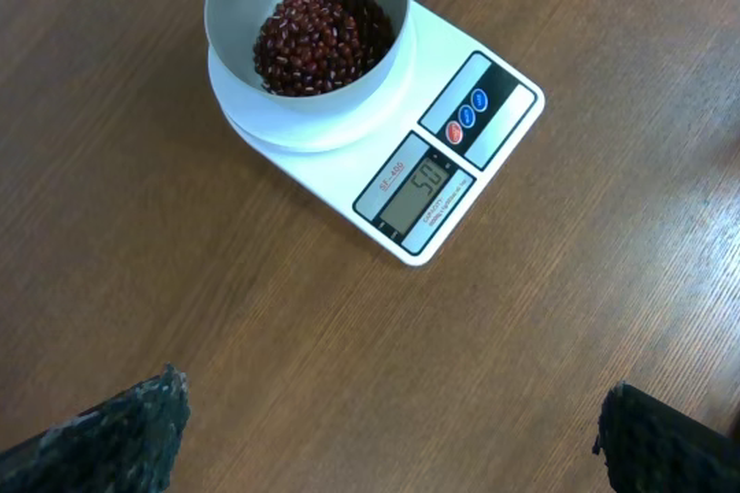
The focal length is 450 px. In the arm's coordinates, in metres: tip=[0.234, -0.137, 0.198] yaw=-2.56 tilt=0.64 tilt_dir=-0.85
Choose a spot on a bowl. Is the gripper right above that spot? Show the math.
Bowl: pixel (228, 39)
Spot straight below the gripper: (430, 353)
Error right in the image ≈ -0.121 m
Error up in the image ≈ 0.189 m
Image right, in the arm's axes = (cos(yaw), sin(yaw)) = (cos(-2.56), sin(-2.56)) = (-0.836, -0.549)
Image up, in the arm's axes = (-sin(yaw), cos(yaw)) = (0.549, -0.836)
Move = error right × image right + error up × image up = -0.121 × (-0.836, -0.549) + 0.189 × (0.549, -0.836) = (0.205, -0.092) m
Target = tip + move = (0.234, -0.137) + (0.205, -0.092) = (0.439, -0.229) m
Length of the move = √(0.205² + (-0.092)²) = 0.225 m
Lined up (within 0.02 m)? 0.225 ≥ 0.02, so no
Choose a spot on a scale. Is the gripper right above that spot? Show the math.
Scale: pixel (398, 158)
Spot straight below the gripper: (430, 353)
Error right in the image ≈ -0.022 m
Error up in the image ≈ 0.129 m
Image right, in the arm's axes = (cos(yaw), sin(yaw)) = (cos(-2.56), sin(-2.56)) = (-0.836, -0.549)
Image up, in the arm's axes = (-sin(yaw), cos(yaw)) = (0.549, -0.836)
Move = error right × image right + error up × image up = -0.022 × (-0.836, -0.549) + 0.129 × (0.549, -0.836) = (0.089, -0.096) m
Target = tip + move = (0.234, -0.137) + (0.089, -0.096) = (0.323, -0.233) m
Length of the move = √(0.089² + (-0.096)²) = 0.131 m
Lined up (within 0.02 m)? 0.131 ≥ 0.02, so no
